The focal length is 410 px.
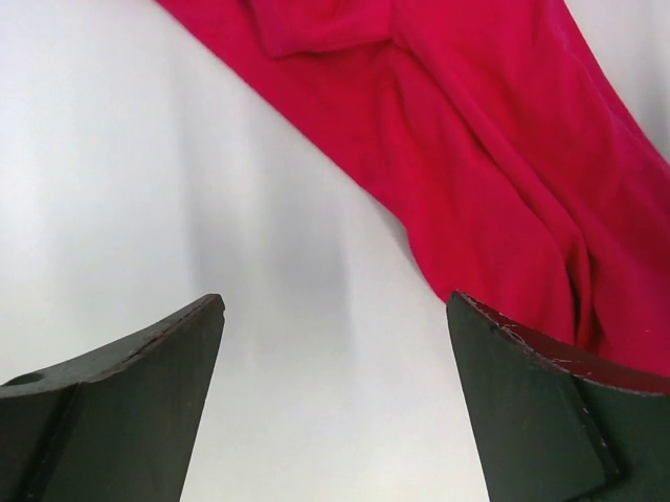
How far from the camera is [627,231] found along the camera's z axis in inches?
8.83

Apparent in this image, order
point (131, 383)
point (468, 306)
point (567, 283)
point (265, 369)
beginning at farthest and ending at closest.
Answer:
point (265, 369)
point (567, 283)
point (468, 306)
point (131, 383)

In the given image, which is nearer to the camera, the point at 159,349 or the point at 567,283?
the point at 159,349

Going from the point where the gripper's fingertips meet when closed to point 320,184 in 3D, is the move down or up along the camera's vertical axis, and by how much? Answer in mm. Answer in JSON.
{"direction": "up", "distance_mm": 58}

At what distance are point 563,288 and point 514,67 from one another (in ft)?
0.42

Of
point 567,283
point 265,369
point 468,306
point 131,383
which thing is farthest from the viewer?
point 265,369

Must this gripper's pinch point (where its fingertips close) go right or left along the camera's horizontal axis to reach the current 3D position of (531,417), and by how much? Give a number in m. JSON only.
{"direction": "right", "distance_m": 0.043}

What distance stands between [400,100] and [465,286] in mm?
113

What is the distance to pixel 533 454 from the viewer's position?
8.6 cm

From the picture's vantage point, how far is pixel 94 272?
0.23 m

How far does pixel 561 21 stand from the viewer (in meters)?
0.23

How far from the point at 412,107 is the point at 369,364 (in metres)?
0.15

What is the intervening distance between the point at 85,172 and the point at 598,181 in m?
0.29

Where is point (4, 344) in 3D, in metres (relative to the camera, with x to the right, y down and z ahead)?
(-0.192, 0.052, 0.232)

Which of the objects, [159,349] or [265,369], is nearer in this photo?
[159,349]

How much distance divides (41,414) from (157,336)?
0.04 m

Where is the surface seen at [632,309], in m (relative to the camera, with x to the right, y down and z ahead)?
(0.150, 0.028, 0.206)

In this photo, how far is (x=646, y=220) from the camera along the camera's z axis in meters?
0.22

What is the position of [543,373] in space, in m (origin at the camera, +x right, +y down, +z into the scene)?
(0.041, 0.024, 0.081)

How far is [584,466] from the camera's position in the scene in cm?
6.9

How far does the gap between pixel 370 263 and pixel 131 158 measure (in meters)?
0.15

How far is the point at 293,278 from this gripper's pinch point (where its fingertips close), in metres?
0.09

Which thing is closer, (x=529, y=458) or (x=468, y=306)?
(x=529, y=458)

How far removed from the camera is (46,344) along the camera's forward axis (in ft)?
0.77

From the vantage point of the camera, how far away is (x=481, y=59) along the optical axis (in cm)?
23.5

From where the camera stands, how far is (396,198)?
23.3 cm

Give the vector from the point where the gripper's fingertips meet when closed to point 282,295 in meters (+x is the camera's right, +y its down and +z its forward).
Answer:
(-0.031, 0.006, 0.089)
